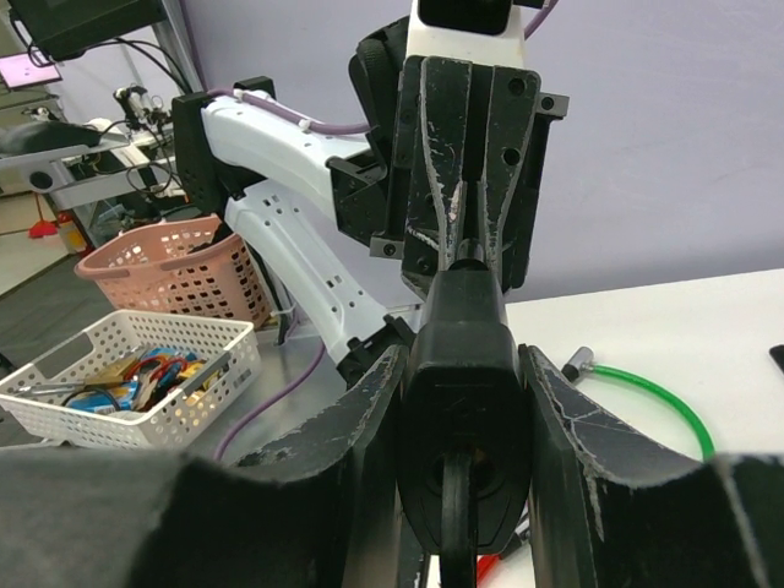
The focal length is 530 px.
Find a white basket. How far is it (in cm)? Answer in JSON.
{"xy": [162, 429], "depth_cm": 62.3}
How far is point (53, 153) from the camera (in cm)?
54.9
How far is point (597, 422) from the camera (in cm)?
9.6
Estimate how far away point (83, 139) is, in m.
0.57
